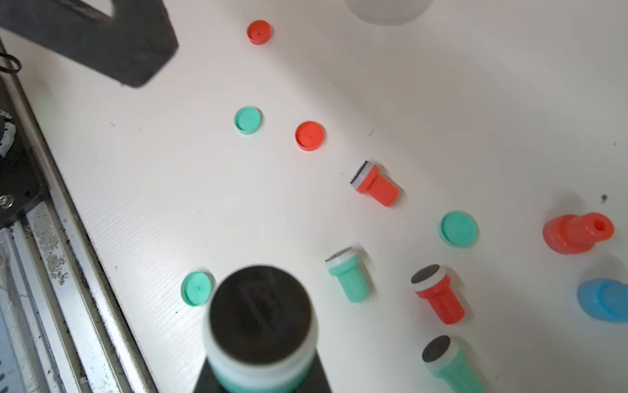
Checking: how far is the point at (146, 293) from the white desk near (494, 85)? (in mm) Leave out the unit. 362
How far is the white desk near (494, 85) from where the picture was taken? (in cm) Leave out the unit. 32.6
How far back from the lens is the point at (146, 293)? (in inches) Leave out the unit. 10.9
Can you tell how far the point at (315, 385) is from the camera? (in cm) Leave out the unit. 7.7
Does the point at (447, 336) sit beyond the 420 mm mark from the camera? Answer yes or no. no
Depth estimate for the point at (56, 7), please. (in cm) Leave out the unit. 6.4
